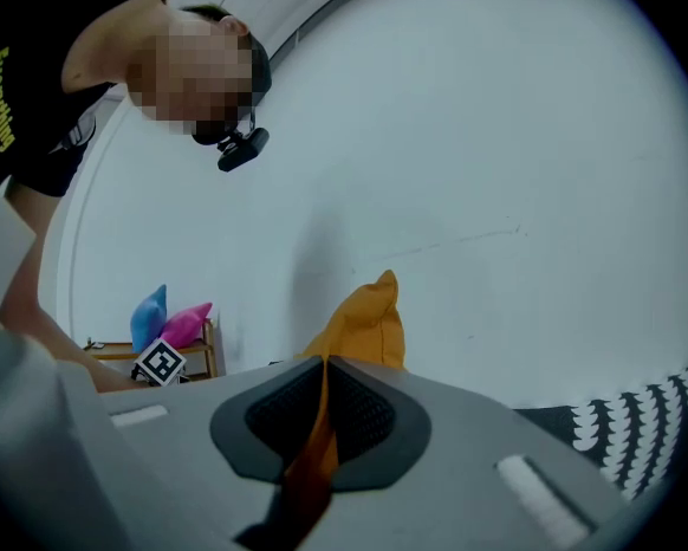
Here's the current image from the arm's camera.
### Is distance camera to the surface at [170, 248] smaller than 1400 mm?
Yes

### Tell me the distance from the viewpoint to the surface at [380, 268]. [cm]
37.4

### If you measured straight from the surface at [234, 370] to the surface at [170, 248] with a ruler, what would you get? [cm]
81.3

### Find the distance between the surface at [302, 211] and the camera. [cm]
54.4

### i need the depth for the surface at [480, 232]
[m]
0.256

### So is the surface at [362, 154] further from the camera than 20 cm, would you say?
Yes

